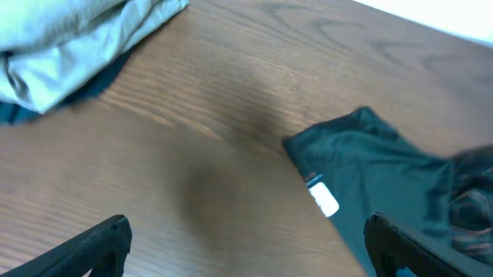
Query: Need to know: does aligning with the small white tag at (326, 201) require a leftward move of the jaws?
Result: No.
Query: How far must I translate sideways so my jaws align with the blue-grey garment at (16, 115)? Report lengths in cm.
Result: Left: 23.0 cm.
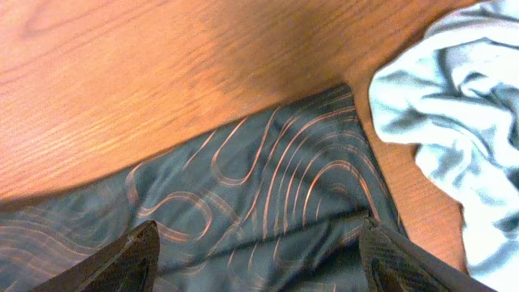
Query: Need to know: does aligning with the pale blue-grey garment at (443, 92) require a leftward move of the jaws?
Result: No.
